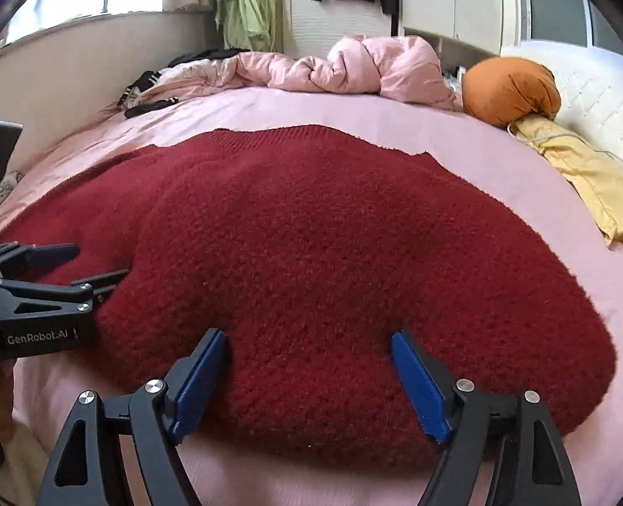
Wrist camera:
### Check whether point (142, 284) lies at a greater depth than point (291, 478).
yep

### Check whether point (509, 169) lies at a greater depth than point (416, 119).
nope

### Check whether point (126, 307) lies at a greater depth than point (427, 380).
yep

